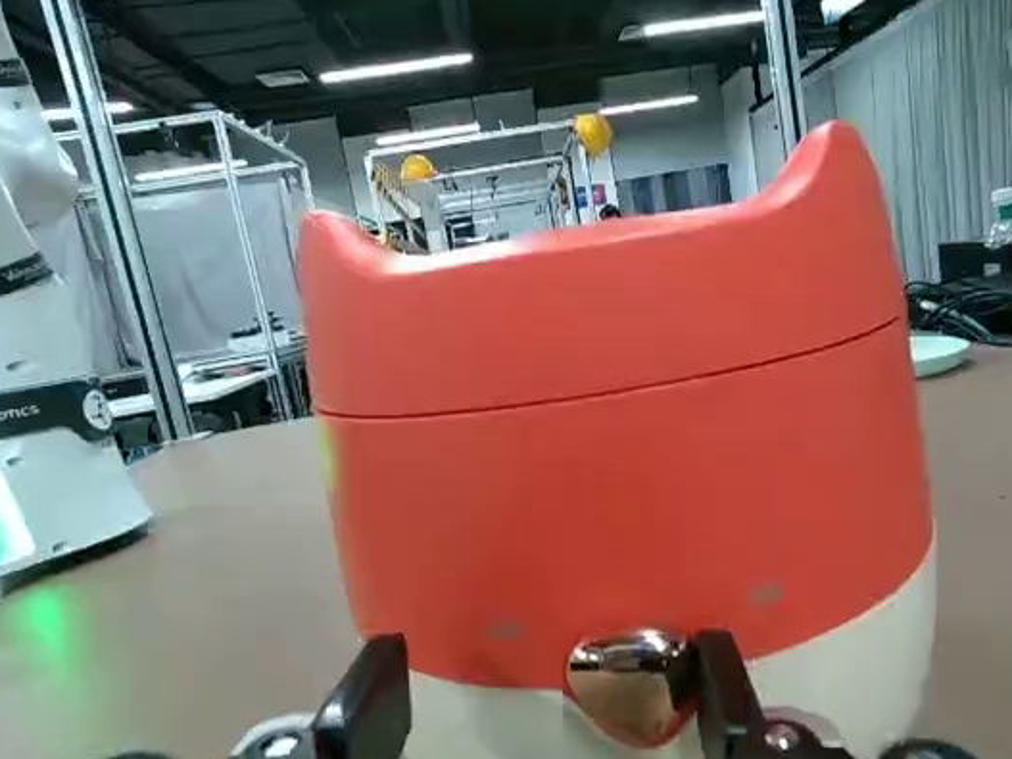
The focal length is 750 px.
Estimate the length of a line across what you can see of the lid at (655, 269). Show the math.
Physical size ≈ 13.6 cm
Opposite edges: (309, 330), (890, 229)
Size in pixels = √((890 - 309)² + (330 - 229)²) = 590 px
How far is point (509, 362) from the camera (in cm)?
14.6
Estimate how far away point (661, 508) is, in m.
0.148
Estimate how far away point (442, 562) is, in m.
0.160
